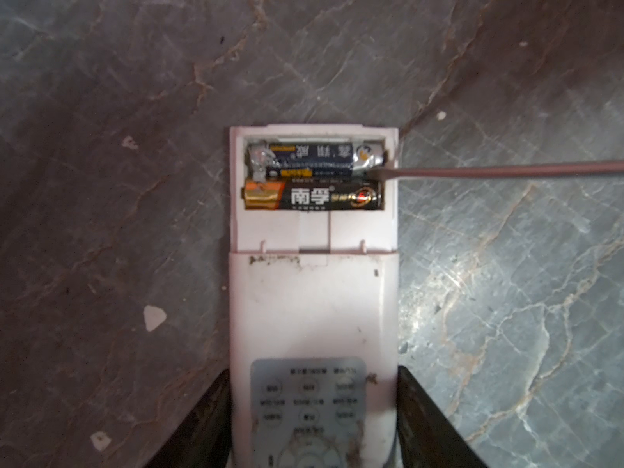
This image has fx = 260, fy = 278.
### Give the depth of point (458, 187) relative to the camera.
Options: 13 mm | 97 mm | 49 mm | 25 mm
97 mm

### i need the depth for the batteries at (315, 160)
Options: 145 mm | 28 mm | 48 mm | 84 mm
84 mm

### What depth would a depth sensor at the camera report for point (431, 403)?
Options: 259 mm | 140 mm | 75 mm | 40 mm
75 mm

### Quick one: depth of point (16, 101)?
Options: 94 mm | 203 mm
94 mm

